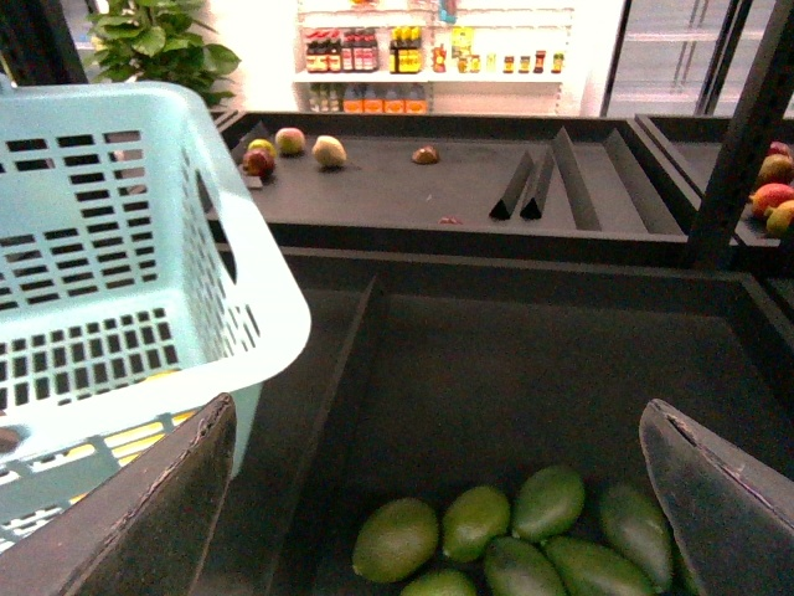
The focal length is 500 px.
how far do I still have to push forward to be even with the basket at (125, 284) Close to 312 millimetres.
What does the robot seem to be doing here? It seems to be picking produce from a store display, perhaps to put in the basket.
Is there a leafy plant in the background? Yes, at the upper left
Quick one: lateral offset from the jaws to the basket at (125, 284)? Estimate: 252 millimetres to the left.
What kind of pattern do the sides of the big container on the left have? Rows of rectangular slots
